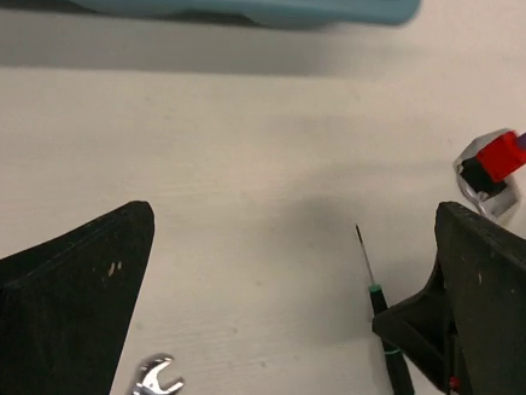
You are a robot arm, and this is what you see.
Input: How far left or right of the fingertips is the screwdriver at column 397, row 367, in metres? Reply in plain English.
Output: The lateral shift required before the jaws line up with the screwdriver at column 397, row 367 is 0.073 metres right.
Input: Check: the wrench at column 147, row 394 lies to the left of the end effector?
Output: Yep
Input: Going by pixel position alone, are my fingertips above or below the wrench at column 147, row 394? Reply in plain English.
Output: In the picture, the fingertips are above the wrench at column 147, row 394.
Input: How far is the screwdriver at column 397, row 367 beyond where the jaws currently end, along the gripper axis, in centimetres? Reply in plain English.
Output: Measured along the approach axis, the fingertips are short of the screwdriver at column 397, row 367 by 2.3 centimetres.
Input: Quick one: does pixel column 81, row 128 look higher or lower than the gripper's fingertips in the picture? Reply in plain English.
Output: Pixel column 81, row 128 is higher in the picture.
